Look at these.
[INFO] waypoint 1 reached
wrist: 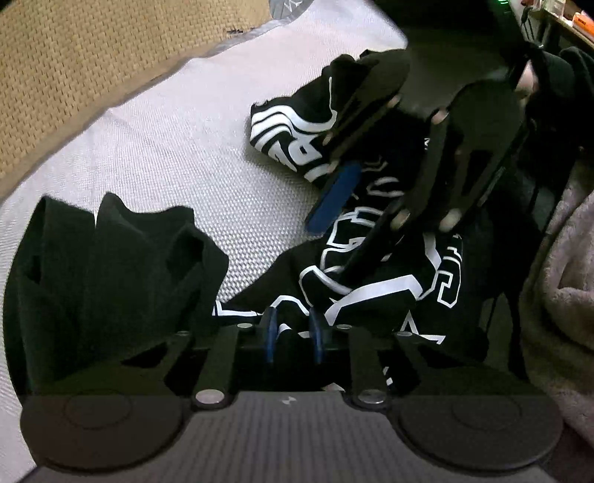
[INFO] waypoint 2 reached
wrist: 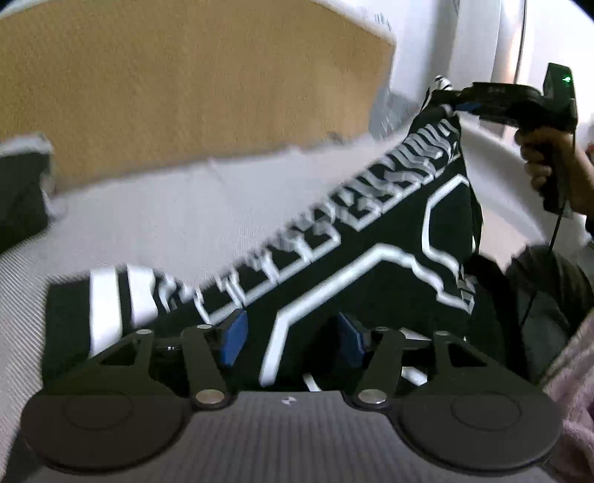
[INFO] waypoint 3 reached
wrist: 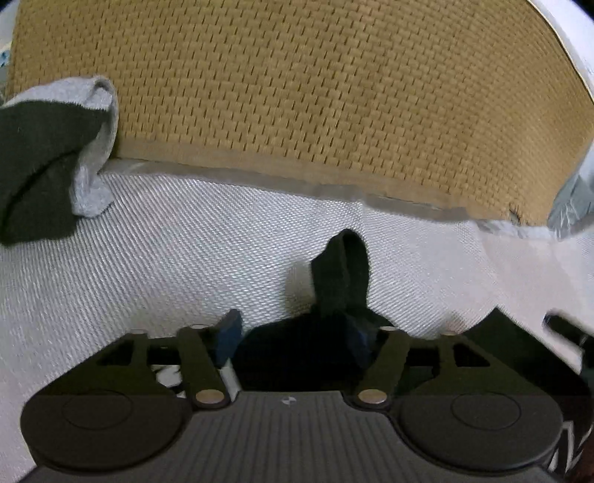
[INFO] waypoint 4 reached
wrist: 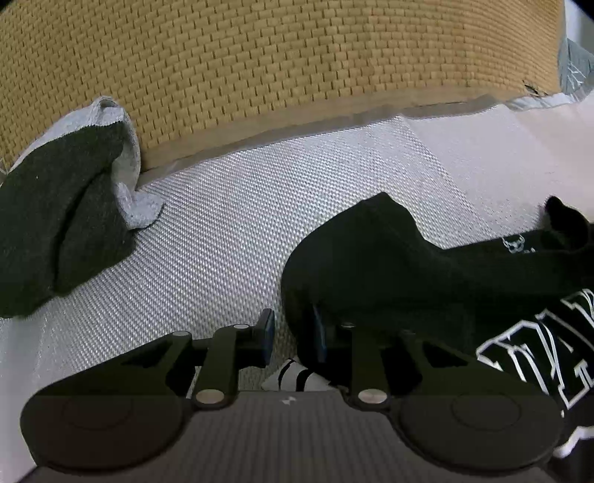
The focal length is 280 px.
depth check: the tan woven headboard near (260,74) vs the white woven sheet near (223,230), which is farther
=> Looking at the tan woven headboard near (260,74) and the white woven sheet near (223,230), the one further back is the tan woven headboard.
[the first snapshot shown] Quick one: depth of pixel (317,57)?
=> The camera depth at pixel (317,57) is 379 millimetres.
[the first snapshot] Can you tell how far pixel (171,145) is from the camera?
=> Pixel (171,145) is at a depth of 263 millimetres.
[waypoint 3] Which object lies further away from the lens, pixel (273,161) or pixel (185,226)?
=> Out of pixel (273,161) and pixel (185,226), the one further from the camera is pixel (273,161).
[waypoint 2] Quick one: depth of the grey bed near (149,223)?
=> The z-distance from the camera to the grey bed near (149,223) is 316 millimetres.
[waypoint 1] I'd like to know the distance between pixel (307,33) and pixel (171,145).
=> Between pixel (307,33) and pixel (171,145), the distance is 401 millimetres.
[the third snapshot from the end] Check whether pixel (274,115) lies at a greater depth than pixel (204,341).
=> Yes.
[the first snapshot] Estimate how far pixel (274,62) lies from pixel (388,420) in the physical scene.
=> The straight-line distance between pixel (388,420) and pixel (274,62) is 464 millimetres.
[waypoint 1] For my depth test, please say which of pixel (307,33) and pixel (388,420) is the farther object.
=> As for pixel (307,33) and pixel (388,420), the farther away is pixel (307,33).
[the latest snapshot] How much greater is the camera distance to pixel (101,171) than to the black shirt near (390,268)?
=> The depth gap between the black shirt near (390,268) and the farther pixel (101,171) is 33 millimetres.
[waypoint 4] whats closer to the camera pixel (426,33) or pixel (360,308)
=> Comparing how far pixel (426,33) and pixel (360,308) are from the camera, the nearer is pixel (360,308).
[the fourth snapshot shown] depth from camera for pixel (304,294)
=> The distance from the camera to pixel (304,294) is 144 millimetres.
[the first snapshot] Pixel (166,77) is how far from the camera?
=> Pixel (166,77) appears at a camera distance of 348 millimetres.
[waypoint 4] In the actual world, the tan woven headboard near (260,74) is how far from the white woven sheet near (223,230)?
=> The 3D distance between the tan woven headboard near (260,74) and the white woven sheet near (223,230) comes to 179 millimetres.
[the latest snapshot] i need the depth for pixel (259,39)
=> Judging by eye, pixel (259,39) is 226 millimetres from the camera.
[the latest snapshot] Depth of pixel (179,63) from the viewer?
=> The distance between the lens and pixel (179,63) is 227 millimetres.
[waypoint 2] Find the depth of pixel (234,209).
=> Seen from the camera, pixel (234,209) lies at a depth of 360 millimetres.
